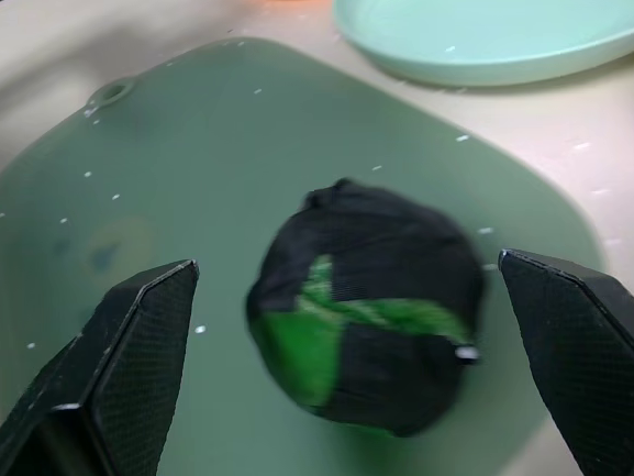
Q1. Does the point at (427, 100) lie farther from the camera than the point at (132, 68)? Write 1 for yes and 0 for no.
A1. 0

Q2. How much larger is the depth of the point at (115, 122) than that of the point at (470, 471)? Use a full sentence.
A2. The point at (115, 122) is more remote from the camera than the point at (470, 471) by 17.4 cm.

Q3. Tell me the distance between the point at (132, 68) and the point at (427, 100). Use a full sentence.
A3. The straight-line distance between the point at (132, 68) and the point at (427, 100) is 23.5 cm.

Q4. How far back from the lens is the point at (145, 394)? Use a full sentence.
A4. In camera coordinates, the point at (145, 394) has a depth of 6.8 cm.

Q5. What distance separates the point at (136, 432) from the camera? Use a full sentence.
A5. Judging by eye, the point at (136, 432) is 6.5 cm from the camera.

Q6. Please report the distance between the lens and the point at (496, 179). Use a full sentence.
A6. The distance between the lens and the point at (496, 179) is 16.8 cm.

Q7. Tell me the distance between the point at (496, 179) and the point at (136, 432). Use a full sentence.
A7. Measured in 3D, the distance from the point at (496, 179) to the point at (136, 432) is 15.0 cm.

